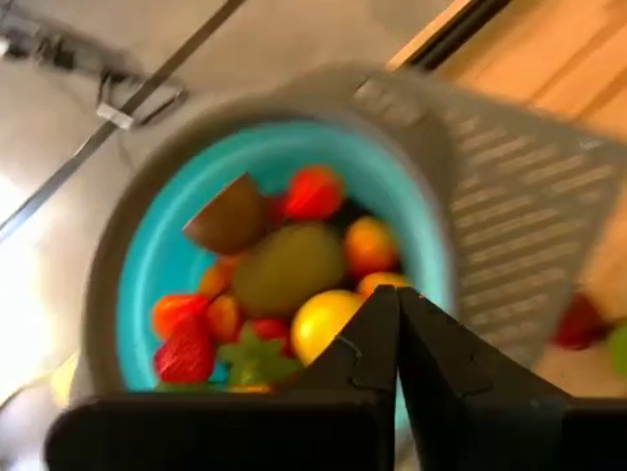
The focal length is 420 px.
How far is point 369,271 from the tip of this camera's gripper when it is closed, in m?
0.130

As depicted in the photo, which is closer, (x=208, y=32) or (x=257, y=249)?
(x=257, y=249)

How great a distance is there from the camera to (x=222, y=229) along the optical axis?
22.9cm

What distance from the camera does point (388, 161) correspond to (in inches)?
7.67

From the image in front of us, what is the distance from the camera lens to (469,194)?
0.799ft

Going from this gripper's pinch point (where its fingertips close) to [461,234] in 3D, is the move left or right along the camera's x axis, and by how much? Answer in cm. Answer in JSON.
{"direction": "right", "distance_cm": 6.6}

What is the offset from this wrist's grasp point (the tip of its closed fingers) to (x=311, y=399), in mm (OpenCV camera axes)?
(-21, -6, -73)

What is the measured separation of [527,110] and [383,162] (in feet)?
0.359

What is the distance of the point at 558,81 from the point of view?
367 millimetres

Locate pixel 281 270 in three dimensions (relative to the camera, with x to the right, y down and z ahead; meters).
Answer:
(-0.016, 0.018, 0.228)

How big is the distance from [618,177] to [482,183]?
0.072 metres

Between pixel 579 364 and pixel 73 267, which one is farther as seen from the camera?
pixel 73 267

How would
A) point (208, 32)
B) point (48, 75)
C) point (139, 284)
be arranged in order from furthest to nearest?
1. point (48, 75)
2. point (208, 32)
3. point (139, 284)

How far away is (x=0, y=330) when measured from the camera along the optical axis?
1.866m

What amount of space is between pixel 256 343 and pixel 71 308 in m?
1.776

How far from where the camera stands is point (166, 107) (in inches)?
68.59

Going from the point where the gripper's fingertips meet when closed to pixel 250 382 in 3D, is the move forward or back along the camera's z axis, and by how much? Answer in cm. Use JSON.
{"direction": "forward", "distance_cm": 10.4}

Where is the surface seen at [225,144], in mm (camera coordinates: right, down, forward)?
(-48, -50, 242)

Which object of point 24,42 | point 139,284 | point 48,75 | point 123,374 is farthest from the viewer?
point 48,75

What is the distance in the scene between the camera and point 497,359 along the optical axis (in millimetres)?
65

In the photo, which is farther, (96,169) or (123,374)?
(96,169)

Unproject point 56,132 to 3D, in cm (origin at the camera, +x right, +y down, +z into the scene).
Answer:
(-112.6, -45.3, 197.7)

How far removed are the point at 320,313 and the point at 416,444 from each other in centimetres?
13.3

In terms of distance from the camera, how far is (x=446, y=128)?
7.11 inches

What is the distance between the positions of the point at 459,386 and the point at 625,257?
0.347 m

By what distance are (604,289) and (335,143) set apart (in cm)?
26.0

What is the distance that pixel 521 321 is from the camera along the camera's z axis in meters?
0.218
